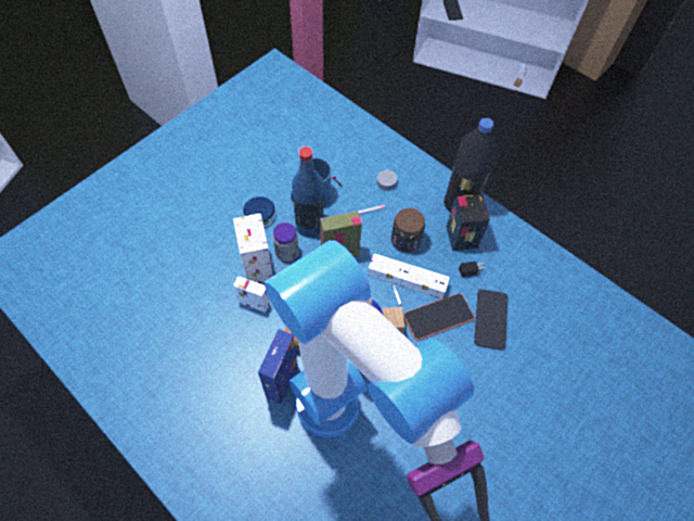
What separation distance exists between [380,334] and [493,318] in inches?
26.30

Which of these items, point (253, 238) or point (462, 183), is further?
point (462, 183)

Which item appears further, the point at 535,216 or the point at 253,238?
the point at 535,216

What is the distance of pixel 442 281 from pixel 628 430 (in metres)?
0.517

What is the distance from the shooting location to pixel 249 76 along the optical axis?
5.998 feet

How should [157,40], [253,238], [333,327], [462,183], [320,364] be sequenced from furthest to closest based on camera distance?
[157,40]
[462,183]
[253,238]
[320,364]
[333,327]

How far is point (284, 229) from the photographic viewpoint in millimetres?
1431

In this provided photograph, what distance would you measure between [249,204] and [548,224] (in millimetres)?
1649

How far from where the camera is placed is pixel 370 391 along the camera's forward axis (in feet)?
2.931

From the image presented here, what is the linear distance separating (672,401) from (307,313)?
0.992 m

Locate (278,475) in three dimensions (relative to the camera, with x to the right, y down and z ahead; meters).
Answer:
(-0.147, 0.459, 1.242)

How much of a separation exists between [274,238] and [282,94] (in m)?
0.585

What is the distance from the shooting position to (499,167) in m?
2.859

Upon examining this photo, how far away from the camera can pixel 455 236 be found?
4.862ft

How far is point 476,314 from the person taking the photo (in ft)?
4.711

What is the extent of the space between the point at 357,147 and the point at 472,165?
41.0cm

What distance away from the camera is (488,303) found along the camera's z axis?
1450 mm

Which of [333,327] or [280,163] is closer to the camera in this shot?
[333,327]

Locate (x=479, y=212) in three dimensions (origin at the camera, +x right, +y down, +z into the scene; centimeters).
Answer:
(32.1, -11.7, 143.0)

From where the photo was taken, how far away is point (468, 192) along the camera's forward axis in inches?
58.78

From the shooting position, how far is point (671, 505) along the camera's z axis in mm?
1241

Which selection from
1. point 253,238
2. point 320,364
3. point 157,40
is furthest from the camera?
point 157,40

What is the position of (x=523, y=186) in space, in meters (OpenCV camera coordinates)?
(0.833, -0.352, 2.807)
